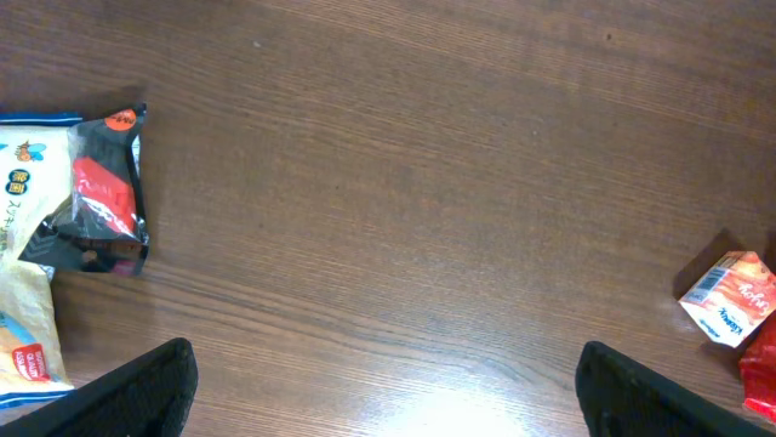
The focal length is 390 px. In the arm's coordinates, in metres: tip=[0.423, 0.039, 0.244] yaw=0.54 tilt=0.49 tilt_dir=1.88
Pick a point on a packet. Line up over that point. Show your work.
Packet: pixel (729, 302)
Where the gripper would land: (351, 271)
Error right in the picture ≈ 0.346 m
Error up in the picture ≈ -0.029 m
Picture right, in the arm's axes = (cos(yaw), sin(yaw)) = (cos(0.54), sin(0.54)) = (0.858, 0.514)
Picture up, in the arm's axes = (-sin(yaw), cos(yaw)) = (-0.514, 0.858)
Move = error right × picture right + error up × picture up = 0.346 × (0.858, 0.514) + (-0.029) × (-0.514, 0.858) = (0.312, 0.153) m
New position = tip + move = (0.423, 0.039) + (0.312, 0.153) = (0.735, 0.192) m
Distance to move = √(0.312² + 0.153²) = 0.347 m
Lined up before the move (within 0.02 m)? 0.347 ≥ 0.02, so no
